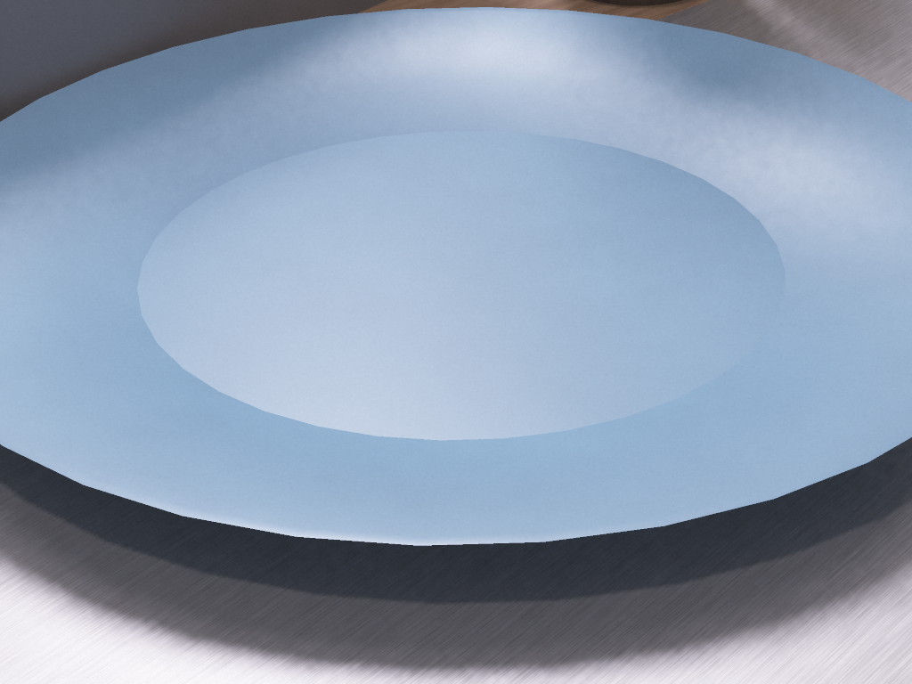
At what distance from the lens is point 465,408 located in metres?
0.491

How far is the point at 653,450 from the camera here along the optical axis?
0.464 meters

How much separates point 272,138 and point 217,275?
0.072 meters

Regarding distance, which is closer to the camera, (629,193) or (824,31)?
(629,193)

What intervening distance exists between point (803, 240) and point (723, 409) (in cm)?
8.6

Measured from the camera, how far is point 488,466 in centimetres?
46.1

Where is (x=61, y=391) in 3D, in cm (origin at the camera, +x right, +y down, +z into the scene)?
(-8.4, 1.0, 48.4)

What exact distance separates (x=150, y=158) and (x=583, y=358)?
0.471 ft

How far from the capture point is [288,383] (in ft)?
1.646

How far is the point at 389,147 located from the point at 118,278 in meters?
0.096

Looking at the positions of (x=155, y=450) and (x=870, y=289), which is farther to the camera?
(x=870, y=289)

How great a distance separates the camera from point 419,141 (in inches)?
23.96

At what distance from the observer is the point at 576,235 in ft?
1.838

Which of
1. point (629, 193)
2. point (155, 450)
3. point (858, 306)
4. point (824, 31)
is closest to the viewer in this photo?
point (155, 450)

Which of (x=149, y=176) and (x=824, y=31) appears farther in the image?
(x=824, y=31)

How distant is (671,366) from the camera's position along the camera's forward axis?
19.89 inches

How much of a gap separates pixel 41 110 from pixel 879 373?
239 millimetres

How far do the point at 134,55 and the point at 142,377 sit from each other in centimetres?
16.1

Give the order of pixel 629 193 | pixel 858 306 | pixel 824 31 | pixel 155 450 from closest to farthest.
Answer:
pixel 155 450 → pixel 858 306 → pixel 629 193 → pixel 824 31

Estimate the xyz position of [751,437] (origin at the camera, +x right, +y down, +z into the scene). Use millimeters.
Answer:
(60, 19, 464)

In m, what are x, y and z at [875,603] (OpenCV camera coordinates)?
(0.080, 0.050, 0.436)

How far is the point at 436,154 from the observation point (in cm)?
60.1

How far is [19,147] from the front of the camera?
583 millimetres
